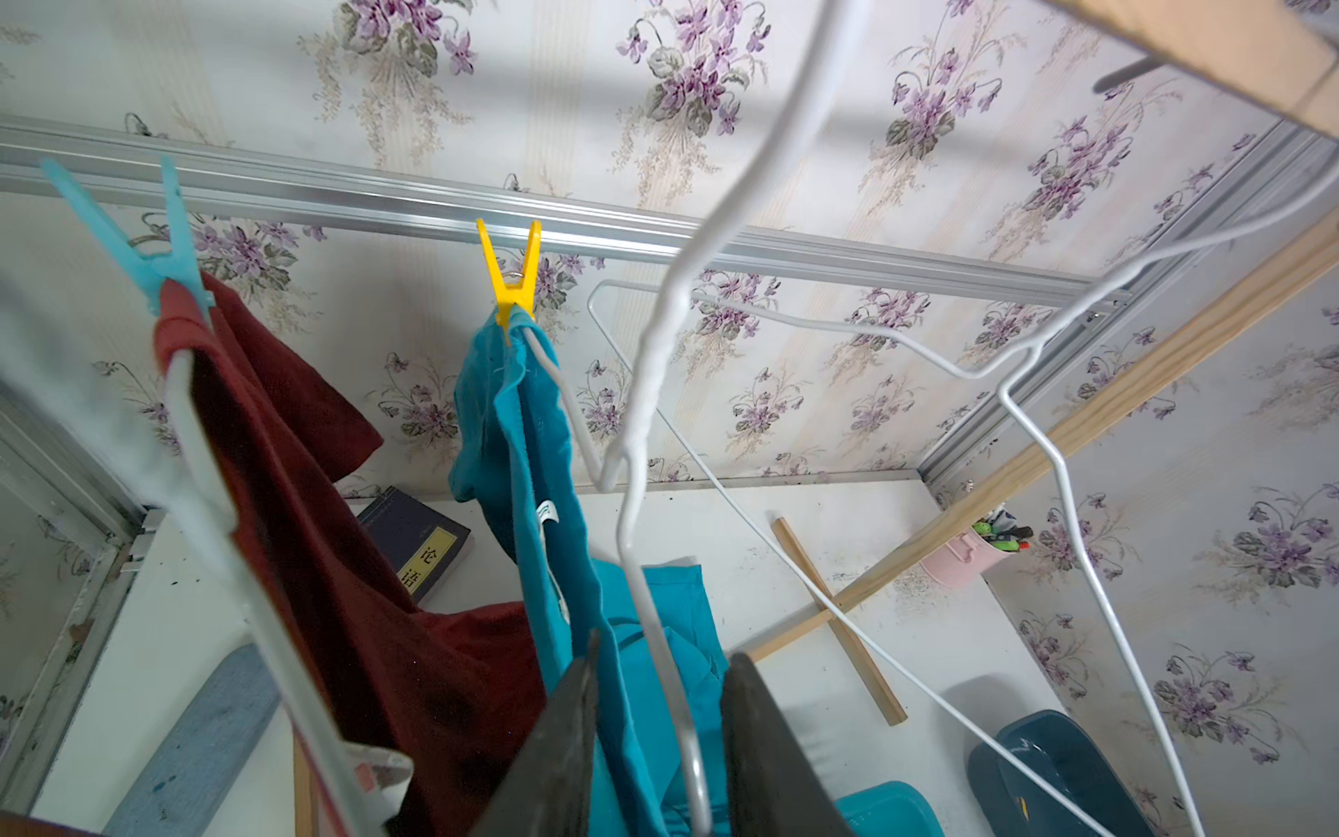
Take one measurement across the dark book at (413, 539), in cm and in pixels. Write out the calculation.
Physical size: about 12.9 cm
Edge pixels: (371, 500), (447, 570)
Size in pixels = sqrt((447 - 371)^2 + (570 - 500)^2) = 103 px
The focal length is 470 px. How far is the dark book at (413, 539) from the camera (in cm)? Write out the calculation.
Distance from the camera = focal length * physical size / size in pixels = 470 * 12.9 / 103 = 58.9 cm
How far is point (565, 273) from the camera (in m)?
0.46
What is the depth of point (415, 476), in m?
0.60
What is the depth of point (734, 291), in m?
0.53
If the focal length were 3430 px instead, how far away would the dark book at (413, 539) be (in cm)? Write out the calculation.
Distance from the camera = focal length * physical size / size in pixels = 3430 * 12.9 / 103 = 429.6 cm
